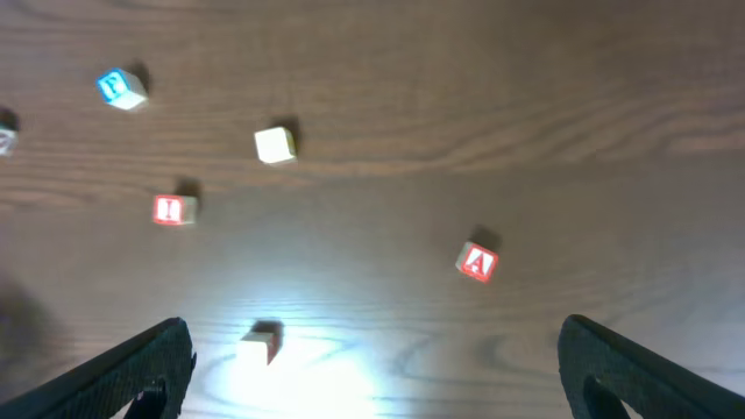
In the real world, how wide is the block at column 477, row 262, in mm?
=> About 35 mm.
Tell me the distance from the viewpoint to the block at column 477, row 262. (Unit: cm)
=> That's 37.9 cm.
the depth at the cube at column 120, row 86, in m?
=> About 0.404 m.
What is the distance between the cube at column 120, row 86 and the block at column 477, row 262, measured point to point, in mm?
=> Roughly 421 mm.
